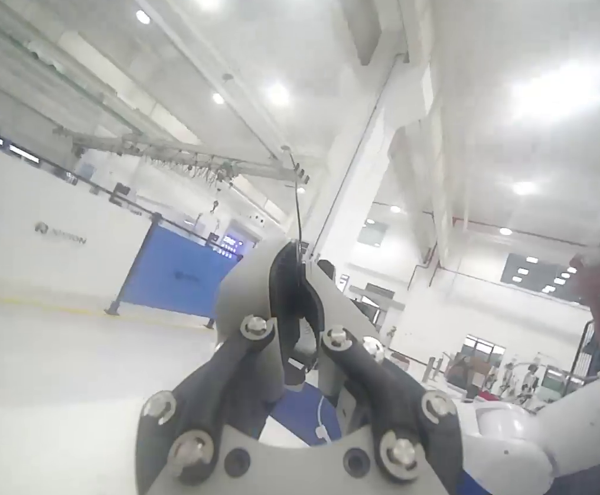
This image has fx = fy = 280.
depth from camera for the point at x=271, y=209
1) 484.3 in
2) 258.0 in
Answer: 2
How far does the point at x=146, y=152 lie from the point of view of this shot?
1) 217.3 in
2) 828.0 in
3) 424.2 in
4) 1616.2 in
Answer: 1
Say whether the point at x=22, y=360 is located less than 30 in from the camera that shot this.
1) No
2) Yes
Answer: 1
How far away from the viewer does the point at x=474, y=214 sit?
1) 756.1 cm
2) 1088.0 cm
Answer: 1
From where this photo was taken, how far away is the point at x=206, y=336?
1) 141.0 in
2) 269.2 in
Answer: 1
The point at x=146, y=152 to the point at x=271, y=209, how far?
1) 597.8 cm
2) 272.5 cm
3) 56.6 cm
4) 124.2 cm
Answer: 2
